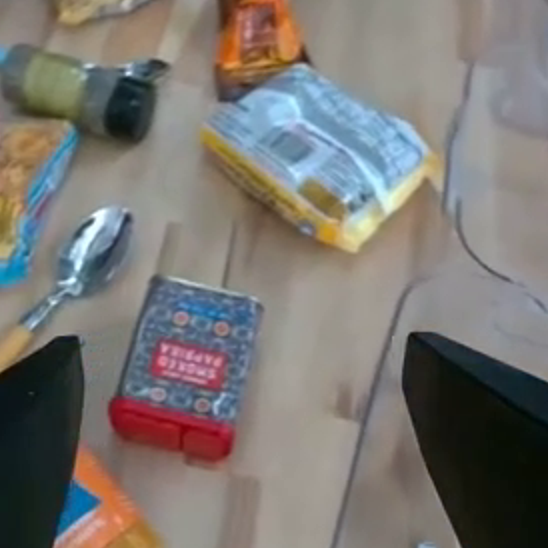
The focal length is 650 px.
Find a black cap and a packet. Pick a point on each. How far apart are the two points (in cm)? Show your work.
Black cap: at (131, 105), depth ~ 44.0 cm
Packet: at (323, 155), depth ~ 41.7 cm
Gap in the image plane ~ 13.0 cm
Depth gap = 44.0 - 41.7 = 2.3 cm
Total distance = sqrt(gap in the image plane**2 + depth gap**2) = sqrt(13.0**2 + 2.3**2) = 13.2 cm
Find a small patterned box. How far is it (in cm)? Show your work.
Pixel: (181, 395)
Edge pixels: (165, 447), (204, 286)
Size in the image = sqrt((204 - 165)**2 + (447 - 286)**2) = 166 px
Actual size ~ 8.7 cm
Depth = focal length * actual size / size in the image = 650 * 8.7 / 166 = 34.1 cm
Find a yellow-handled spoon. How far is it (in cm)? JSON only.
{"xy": [95, 253], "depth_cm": 40.0}
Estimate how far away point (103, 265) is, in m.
0.399
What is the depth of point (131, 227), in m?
0.409
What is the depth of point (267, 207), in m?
0.445
